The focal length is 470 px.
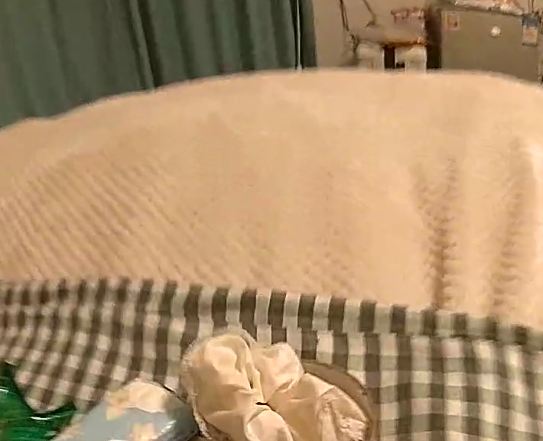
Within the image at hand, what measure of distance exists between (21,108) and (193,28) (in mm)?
997

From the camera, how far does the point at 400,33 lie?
1673 mm

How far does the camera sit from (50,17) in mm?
1594

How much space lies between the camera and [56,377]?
268 millimetres

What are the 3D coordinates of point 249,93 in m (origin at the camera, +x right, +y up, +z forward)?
(-0.023, 0.140, 0.504)

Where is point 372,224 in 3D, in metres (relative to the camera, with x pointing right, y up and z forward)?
(0.074, -0.001, 0.344)

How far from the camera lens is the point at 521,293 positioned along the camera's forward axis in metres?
0.273

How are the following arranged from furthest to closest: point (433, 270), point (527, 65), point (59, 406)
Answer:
point (527, 65)
point (433, 270)
point (59, 406)

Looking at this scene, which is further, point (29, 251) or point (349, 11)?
point (349, 11)

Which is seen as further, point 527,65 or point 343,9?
point 343,9

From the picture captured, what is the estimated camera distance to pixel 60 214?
0.394 metres

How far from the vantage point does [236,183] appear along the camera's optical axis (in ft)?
1.261

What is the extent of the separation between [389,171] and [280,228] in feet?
0.367

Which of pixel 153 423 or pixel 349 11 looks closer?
pixel 153 423

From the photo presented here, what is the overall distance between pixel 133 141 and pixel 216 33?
191.8 centimetres

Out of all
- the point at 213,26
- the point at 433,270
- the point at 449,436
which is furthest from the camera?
the point at 213,26

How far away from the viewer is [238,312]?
0.930 ft

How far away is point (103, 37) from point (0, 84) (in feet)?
2.469

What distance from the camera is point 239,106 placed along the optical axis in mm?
471

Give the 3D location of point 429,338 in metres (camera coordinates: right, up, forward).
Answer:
(0.088, -0.062, 0.245)

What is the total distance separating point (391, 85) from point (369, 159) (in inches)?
6.08

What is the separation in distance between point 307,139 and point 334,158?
0.035m

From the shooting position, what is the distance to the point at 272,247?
33.3cm
